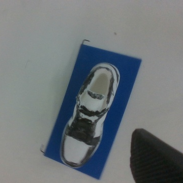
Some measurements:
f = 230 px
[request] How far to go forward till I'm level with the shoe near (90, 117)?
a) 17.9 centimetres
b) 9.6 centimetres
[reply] a
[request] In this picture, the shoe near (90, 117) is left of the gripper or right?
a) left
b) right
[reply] b
